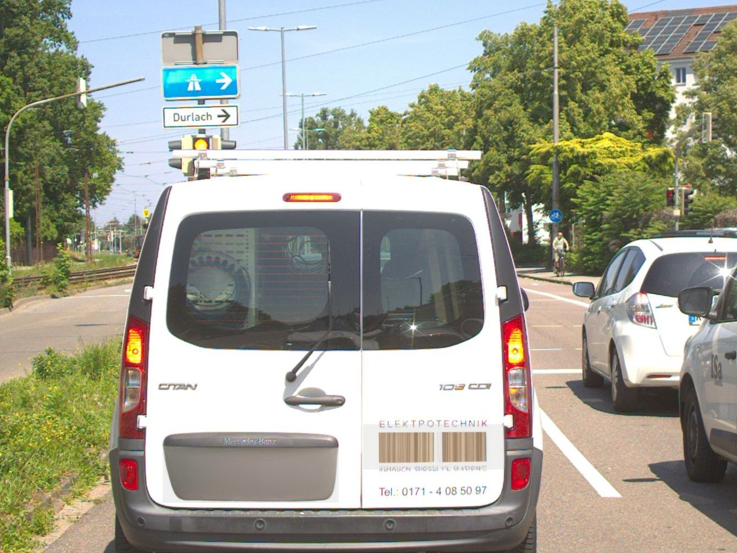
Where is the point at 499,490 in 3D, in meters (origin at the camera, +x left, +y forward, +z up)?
(-0.51, 7.33, -0.83)

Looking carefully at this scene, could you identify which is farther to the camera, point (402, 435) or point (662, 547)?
point (662, 547)

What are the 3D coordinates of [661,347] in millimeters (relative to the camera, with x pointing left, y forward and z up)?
(-2463, 15656, -593)

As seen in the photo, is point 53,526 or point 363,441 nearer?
point 363,441

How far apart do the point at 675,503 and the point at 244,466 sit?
13.9ft

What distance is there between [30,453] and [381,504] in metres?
3.78

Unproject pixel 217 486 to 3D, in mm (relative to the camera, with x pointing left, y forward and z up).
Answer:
(591, 7376, -821)

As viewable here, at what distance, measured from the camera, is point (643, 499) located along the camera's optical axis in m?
10.9

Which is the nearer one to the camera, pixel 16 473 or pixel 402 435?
pixel 402 435

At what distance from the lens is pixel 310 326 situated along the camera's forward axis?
29.6 feet

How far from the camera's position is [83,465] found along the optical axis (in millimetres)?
11100

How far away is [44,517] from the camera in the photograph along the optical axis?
9.50 meters

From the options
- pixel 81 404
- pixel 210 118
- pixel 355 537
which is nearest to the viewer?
pixel 355 537

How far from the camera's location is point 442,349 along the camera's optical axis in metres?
7.26

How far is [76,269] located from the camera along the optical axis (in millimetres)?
61236

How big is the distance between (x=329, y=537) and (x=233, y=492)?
445mm

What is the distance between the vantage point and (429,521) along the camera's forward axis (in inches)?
286

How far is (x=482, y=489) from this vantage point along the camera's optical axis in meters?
7.30

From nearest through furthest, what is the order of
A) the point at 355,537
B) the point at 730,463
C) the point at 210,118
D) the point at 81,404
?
the point at 355,537 → the point at 730,463 → the point at 81,404 → the point at 210,118

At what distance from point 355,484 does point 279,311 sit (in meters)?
2.02

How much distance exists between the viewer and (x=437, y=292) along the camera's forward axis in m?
7.93

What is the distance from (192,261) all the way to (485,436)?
136 cm

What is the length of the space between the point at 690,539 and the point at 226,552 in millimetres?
3205
